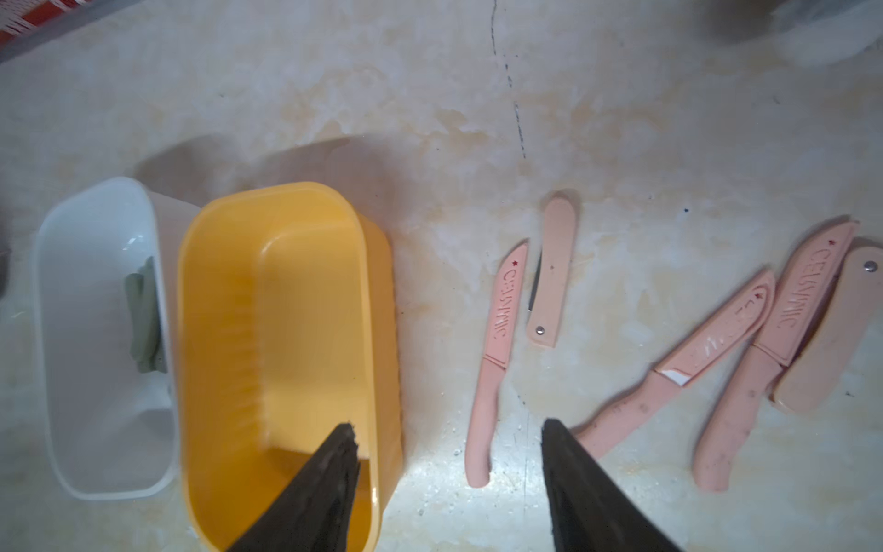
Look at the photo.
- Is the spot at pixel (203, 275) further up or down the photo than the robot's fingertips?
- In the photo, the spot at pixel (203, 275) appears further up.
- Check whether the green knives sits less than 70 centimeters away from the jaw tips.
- Yes.
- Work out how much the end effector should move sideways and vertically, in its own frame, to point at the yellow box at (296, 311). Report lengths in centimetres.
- The in-plane displacement from the gripper axis to the yellow box at (296, 311) amounts to 13.8 centimeters to the left and 7.1 centimeters down.
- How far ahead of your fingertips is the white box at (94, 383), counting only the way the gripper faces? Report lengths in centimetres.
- In the pointing direction, the distance still to close between the jaws and the white box at (94, 383) is 16.6 centimeters.
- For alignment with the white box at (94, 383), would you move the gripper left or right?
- The lateral correction needed for the white box at (94, 383) is to the left.
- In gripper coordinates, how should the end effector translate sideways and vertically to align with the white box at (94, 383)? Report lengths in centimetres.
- Aligning the claw with the white box at (94, 383) in gripper coordinates takes 35.1 centimeters to the left and 14.4 centimeters down.
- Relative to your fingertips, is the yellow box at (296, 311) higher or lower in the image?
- In the image, the yellow box at (296, 311) appears higher than the fingertips.
